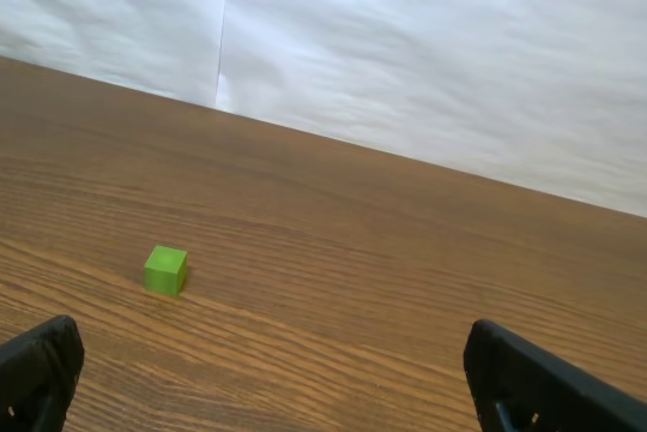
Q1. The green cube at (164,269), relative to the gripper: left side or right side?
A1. left

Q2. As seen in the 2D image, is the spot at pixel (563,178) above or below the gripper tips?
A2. above

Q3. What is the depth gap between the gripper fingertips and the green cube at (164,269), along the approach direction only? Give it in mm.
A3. 176mm

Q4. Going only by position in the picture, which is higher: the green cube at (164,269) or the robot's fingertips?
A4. the green cube at (164,269)

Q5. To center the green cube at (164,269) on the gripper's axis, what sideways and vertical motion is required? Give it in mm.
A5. left 87mm; down 104mm

